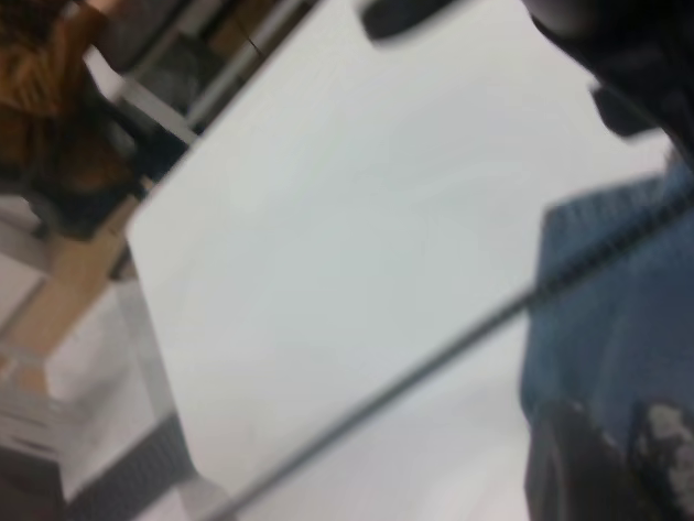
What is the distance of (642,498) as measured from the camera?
0.304 feet

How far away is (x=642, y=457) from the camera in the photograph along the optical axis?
0.103 meters

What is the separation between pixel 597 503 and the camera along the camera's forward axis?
0.090m

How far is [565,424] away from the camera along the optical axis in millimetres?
114

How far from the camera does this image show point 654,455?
0.102 meters

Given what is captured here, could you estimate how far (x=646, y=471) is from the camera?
99mm
